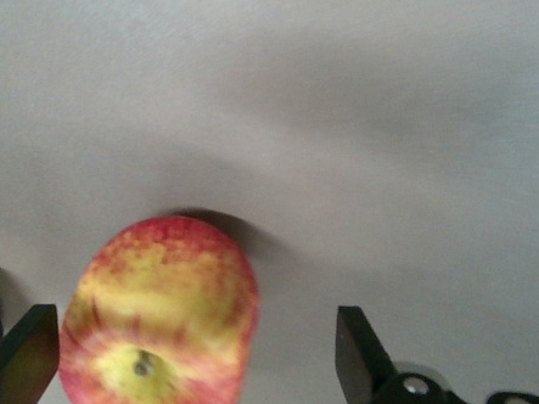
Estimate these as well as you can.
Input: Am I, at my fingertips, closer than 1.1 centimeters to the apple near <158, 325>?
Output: No
